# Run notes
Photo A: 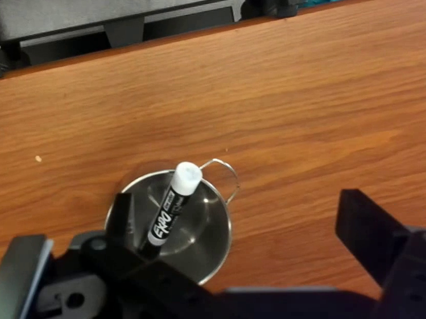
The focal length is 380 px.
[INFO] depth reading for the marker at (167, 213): 271 millimetres
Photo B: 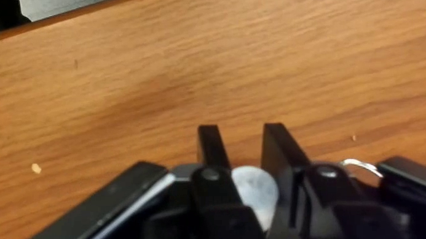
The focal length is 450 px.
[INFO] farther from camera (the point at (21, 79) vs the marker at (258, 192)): the point at (21, 79)
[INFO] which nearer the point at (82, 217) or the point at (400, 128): the point at (82, 217)
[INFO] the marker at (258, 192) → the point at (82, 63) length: 120 millimetres
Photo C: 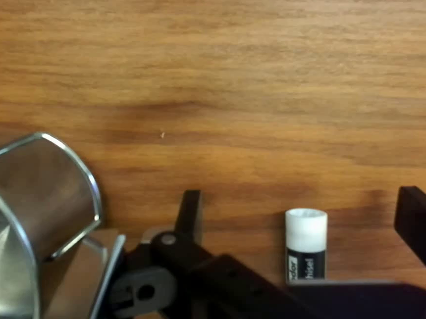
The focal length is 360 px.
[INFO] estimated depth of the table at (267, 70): 156 millimetres
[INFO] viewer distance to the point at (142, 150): 162 millimetres
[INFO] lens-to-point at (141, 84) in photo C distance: 158 millimetres
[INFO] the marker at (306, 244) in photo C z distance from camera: 151 millimetres
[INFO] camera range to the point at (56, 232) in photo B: 99 millimetres
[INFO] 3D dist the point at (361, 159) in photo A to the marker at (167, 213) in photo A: 196 millimetres
